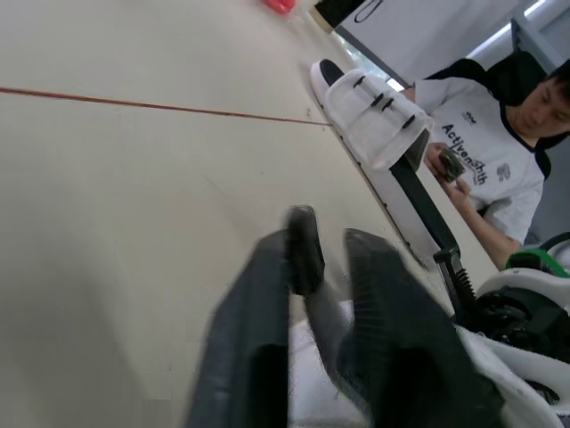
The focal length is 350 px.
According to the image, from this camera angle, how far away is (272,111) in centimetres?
27.8

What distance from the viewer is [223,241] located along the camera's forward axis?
162mm

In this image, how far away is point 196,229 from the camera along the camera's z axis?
153 millimetres

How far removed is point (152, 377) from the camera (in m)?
0.106

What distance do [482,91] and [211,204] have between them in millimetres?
1120

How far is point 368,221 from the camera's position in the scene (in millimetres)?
301

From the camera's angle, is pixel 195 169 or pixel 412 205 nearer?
pixel 195 169

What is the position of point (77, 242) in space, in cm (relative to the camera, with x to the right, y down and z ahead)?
(-6.7, 0.9, 11.3)

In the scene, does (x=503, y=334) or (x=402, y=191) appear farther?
(x=402, y=191)

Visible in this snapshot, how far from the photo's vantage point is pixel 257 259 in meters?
0.081

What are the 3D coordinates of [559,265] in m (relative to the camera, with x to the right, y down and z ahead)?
(0.167, 0.031, 0.209)

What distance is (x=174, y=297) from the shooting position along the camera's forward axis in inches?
4.98

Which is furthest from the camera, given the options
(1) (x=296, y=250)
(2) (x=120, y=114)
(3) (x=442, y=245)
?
(3) (x=442, y=245)

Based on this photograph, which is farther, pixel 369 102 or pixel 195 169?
pixel 369 102

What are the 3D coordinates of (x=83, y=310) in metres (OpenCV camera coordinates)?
(-0.060, 0.029, 0.103)

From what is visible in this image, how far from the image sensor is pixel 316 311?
0.307ft

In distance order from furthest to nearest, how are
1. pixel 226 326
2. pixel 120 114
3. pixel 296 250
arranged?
1. pixel 120 114
2. pixel 296 250
3. pixel 226 326

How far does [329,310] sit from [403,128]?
0.935ft

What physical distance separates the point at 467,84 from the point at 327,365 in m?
1.167

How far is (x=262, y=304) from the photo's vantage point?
68mm

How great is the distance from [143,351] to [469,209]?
3.280 ft

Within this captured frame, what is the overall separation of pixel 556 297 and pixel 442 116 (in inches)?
37.36

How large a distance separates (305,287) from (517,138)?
1151mm
